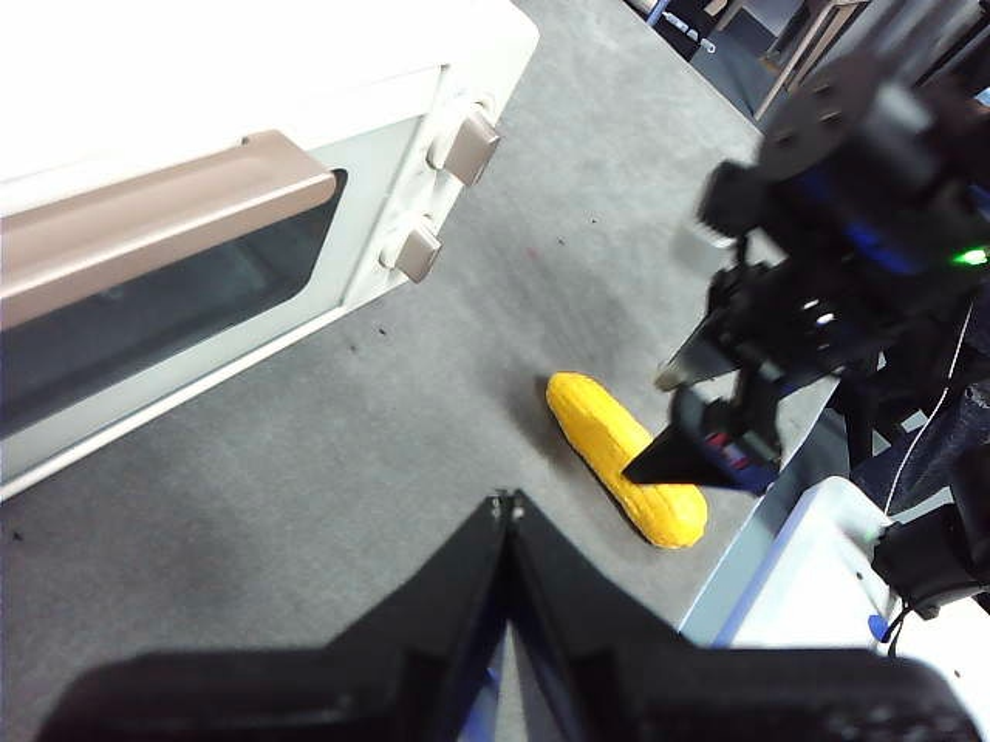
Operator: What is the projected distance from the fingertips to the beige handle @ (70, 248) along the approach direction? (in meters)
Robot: ~0.066 meters
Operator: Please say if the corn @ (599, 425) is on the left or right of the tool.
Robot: Right
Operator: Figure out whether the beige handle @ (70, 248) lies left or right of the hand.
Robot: Left
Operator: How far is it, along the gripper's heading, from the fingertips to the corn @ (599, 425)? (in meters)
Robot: ~0.297 meters
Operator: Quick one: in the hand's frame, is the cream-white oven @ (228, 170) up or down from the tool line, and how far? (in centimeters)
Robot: Up by 5.4 centimeters
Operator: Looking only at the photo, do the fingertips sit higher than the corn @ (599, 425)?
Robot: No
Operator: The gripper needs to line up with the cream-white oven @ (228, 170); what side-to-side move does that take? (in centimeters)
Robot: Left by 8.3 centimeters
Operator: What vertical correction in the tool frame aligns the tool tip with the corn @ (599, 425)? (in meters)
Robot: Down by 0.116 meters
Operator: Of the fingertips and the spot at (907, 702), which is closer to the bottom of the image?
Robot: The spot at (907, 702)
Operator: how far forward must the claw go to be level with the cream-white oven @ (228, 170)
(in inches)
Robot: ~4.3 inches
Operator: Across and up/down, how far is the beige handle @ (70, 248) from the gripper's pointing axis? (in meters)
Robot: Left by 0.107 meters and up by 0.039 meters
